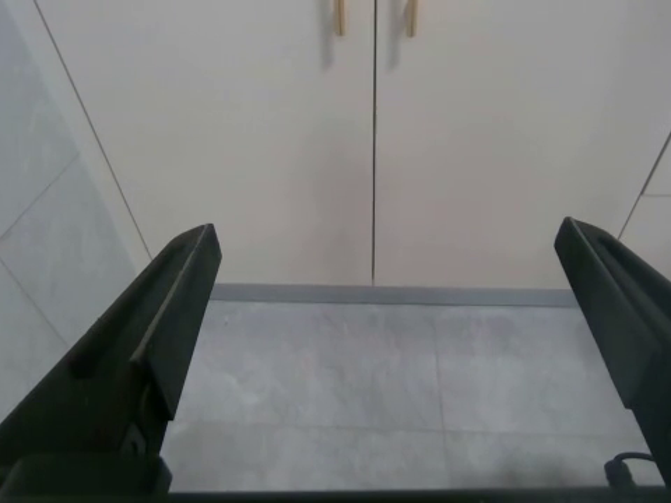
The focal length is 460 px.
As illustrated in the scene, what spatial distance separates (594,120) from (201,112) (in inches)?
21.59

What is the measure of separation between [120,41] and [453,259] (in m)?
0.612

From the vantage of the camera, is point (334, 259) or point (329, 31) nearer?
point (329, 31)

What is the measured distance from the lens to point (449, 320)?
3.179ft

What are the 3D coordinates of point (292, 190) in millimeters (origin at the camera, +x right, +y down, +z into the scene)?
(-67, -97, 740)

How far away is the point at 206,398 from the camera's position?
2.834 ft

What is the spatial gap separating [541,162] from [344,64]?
0.326m

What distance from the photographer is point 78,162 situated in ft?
2.301

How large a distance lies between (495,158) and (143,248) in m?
0.624

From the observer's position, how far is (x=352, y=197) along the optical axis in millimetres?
744

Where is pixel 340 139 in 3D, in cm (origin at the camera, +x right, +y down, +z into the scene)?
(0.8, -16.4, 66.9)

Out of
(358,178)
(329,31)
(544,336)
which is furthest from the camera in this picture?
(544,336)

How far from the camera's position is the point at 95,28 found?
578mm

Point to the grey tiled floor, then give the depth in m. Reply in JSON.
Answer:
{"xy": [330, 391], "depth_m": 0.865}

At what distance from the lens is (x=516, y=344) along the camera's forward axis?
0.914 metres

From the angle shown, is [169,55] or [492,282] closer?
[169,55]

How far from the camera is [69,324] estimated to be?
0.688 meters

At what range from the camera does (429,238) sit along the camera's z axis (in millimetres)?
797
